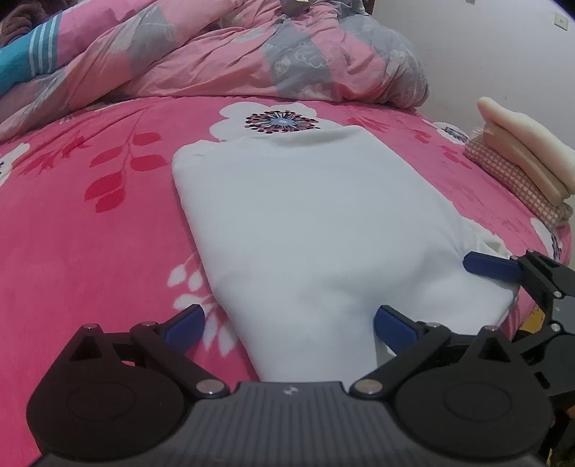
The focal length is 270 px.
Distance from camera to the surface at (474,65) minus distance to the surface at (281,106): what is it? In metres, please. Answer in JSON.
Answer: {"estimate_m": 0.40}
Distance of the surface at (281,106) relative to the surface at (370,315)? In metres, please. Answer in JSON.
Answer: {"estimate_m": 0.49}
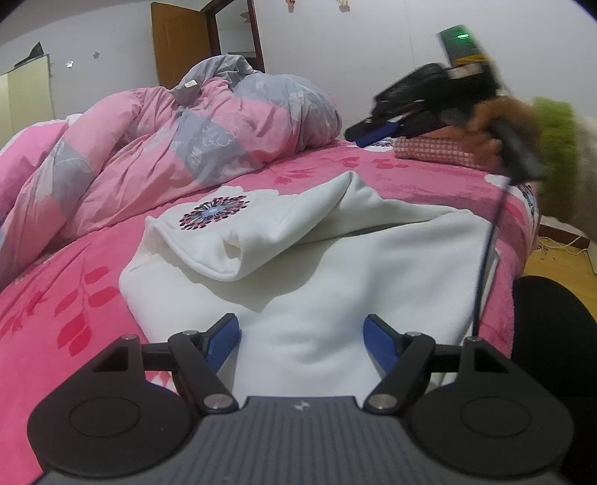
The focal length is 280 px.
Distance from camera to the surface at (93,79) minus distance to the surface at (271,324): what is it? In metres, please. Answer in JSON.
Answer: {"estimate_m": 1.27}
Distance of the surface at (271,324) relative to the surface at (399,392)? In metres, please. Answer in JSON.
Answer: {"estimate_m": 0.10}
